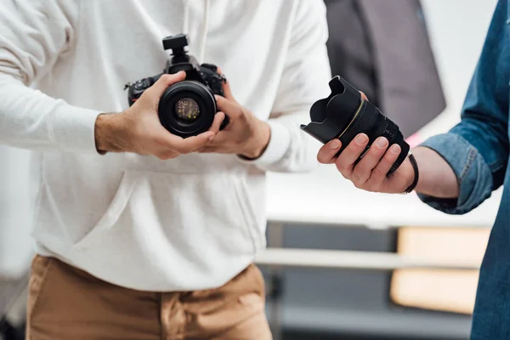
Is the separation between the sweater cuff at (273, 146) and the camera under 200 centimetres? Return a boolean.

True

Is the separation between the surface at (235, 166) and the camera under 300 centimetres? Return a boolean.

True

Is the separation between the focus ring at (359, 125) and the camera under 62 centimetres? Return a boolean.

False

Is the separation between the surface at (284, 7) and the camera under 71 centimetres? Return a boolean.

False

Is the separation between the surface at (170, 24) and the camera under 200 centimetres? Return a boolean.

True

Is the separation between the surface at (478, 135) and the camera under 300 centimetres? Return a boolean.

True

